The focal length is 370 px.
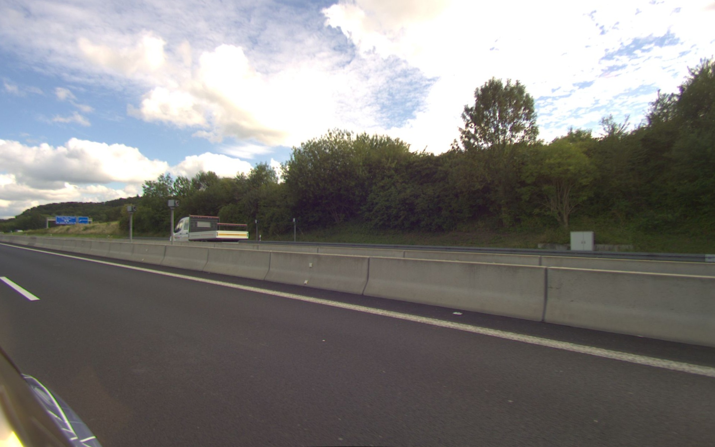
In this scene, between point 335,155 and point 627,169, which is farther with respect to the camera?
point 335,155

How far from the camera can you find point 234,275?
36.6 ft

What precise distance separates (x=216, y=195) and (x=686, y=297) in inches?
2044

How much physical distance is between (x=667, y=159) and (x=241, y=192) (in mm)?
44775

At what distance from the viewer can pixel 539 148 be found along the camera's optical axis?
2901 cm

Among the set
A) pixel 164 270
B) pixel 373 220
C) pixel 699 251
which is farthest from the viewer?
pixel 373 220

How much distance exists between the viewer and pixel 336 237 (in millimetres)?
36226

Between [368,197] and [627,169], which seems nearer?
[627,169]

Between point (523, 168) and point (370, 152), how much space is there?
1768 cm

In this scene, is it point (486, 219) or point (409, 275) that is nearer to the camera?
point (409, 275)

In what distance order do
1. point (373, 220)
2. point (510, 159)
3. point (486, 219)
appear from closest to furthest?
point (510, 159)
point (486, 219)
point (373, 220)

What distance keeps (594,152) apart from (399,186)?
48.6 ft

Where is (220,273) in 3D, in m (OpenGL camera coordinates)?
(-4.13, -1.57, -11.66)

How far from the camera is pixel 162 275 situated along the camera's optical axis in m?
12.2

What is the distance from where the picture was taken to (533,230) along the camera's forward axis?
25.1 metres

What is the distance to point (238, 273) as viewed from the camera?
433 inches

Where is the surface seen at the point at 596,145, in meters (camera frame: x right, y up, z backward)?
(15.17, 4.65, -23.02)

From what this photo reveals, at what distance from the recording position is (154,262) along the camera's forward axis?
15.2m

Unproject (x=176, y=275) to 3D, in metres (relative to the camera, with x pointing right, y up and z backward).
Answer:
(-5.72, -1.68, -12.11)

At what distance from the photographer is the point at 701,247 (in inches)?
745

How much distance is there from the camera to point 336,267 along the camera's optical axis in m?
8.56

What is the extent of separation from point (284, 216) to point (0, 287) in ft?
102

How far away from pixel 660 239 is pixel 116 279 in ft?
84.8
